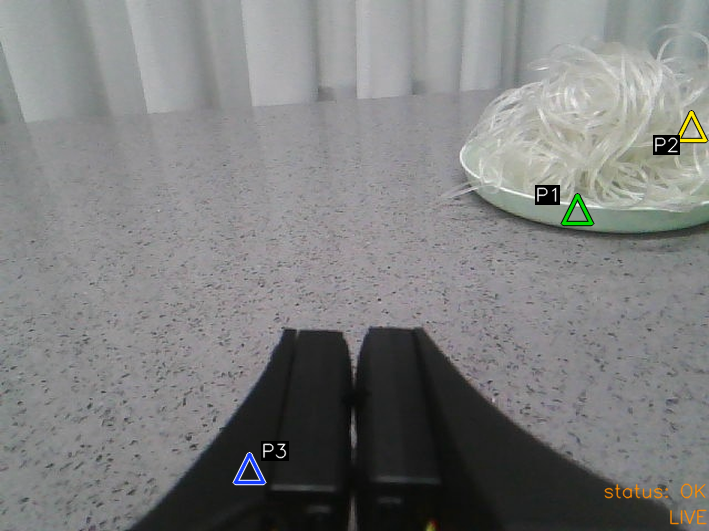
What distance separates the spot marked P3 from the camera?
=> 71 mm from the camera.
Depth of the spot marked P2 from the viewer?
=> Approximately 323 mm.
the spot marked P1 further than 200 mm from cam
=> Yes
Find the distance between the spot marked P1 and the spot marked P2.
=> About 89 mm.
